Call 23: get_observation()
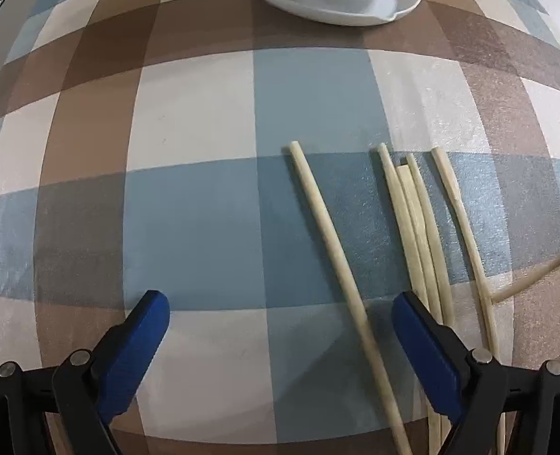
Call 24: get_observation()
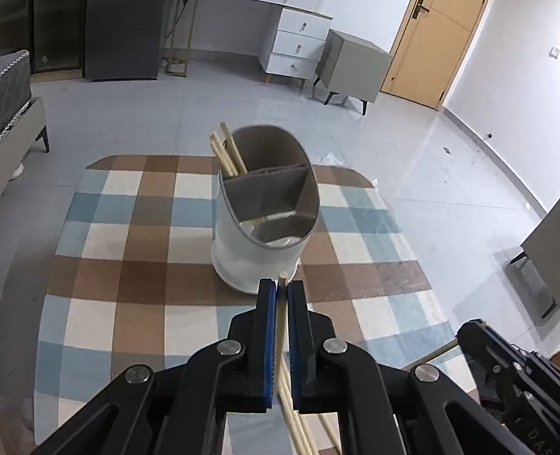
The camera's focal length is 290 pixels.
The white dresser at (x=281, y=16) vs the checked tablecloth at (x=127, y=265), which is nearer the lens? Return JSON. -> {"result": "checked tablecloth"}
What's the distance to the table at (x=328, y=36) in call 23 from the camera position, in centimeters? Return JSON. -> {"result_cm": 13.7}
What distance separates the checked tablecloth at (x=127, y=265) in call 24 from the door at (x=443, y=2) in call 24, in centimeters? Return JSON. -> {"result_cm": 309.3}
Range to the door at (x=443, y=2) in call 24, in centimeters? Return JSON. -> {"result_cm": 180.6}
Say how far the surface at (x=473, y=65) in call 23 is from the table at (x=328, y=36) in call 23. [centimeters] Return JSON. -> {"result_cm": 9.7}
